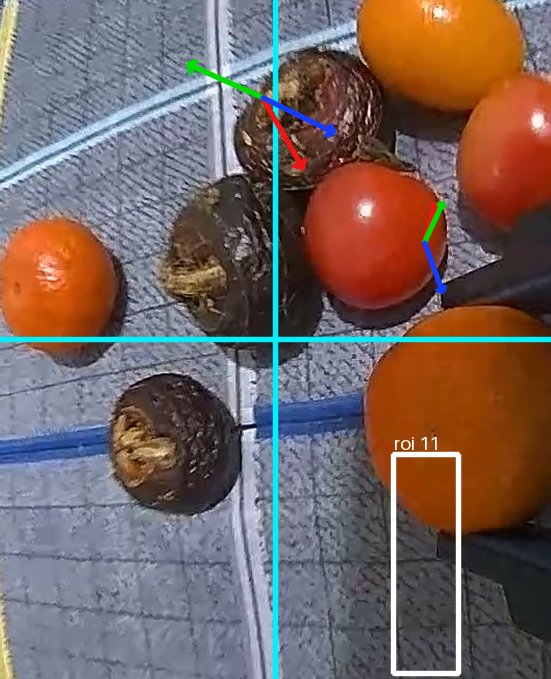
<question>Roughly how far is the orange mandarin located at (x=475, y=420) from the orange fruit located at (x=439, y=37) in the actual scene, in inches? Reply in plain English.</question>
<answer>My estimate is 3.3 inches.</answer>
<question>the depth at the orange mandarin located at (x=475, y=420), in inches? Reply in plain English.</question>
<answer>3.7 inches or so.</answer>
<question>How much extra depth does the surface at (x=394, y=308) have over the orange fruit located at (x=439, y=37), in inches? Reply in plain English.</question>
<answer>Looks like 1.0 inches.</answer>
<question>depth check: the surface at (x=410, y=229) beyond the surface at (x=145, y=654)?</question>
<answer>no</answer>
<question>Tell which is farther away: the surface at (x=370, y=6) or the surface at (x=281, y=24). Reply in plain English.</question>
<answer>The surface at (x=281, y=24) is the more distant one.</answer>
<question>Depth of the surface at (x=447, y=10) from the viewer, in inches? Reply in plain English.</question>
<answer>4.8 inches.</answer>
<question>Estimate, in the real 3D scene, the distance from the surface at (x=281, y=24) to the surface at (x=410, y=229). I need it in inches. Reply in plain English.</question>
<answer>Estimated: 3.6 inches.</answer>
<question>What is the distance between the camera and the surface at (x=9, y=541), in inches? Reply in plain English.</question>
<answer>Around 7.7 inches.</answer>
